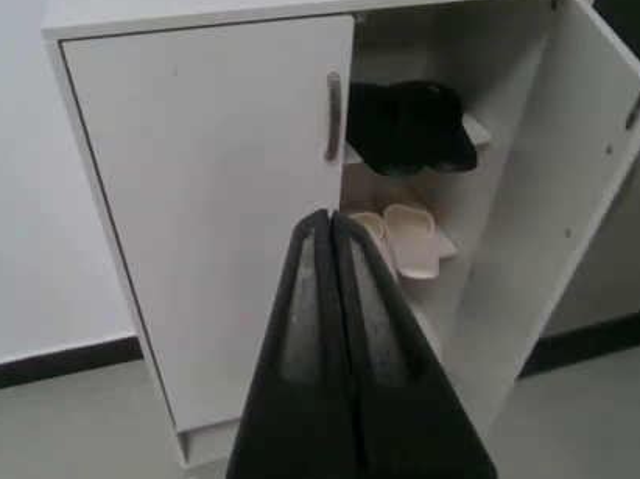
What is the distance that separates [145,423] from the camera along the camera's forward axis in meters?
0.826

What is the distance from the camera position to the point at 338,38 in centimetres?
40.0

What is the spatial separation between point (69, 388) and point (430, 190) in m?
0.701

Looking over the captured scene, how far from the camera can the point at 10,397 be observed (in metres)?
0.852

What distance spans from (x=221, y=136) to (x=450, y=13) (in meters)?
0.402

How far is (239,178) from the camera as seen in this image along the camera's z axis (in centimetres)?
45.2

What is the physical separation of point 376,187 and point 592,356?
547 millimetres

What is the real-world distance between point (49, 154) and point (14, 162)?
0.161 ft

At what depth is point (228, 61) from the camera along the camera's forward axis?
38.7 cm

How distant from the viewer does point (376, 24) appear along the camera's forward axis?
2.164 feet

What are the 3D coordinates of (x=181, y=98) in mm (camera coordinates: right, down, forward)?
(-107, -108, 391)

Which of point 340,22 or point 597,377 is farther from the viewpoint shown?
point 597,377

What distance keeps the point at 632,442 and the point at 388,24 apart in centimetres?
76.2

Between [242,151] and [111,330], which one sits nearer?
[242,151]

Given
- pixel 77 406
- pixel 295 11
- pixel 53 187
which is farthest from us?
pixel 77 406

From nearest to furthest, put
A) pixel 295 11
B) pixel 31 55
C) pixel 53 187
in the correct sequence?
pixel 295 11 → pixel 31 55 → pixel 53 187

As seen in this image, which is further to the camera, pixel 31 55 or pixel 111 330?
pixel 111 330

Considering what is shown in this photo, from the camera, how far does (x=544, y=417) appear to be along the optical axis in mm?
894

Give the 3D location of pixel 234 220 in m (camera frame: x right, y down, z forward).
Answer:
(-0.081, -0.018, 0.477)

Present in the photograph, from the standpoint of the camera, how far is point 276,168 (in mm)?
460

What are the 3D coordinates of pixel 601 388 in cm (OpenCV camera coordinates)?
(50.2, 26.6, 94.1)

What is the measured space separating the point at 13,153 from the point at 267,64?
0.453 m

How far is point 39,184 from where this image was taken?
70.0cm
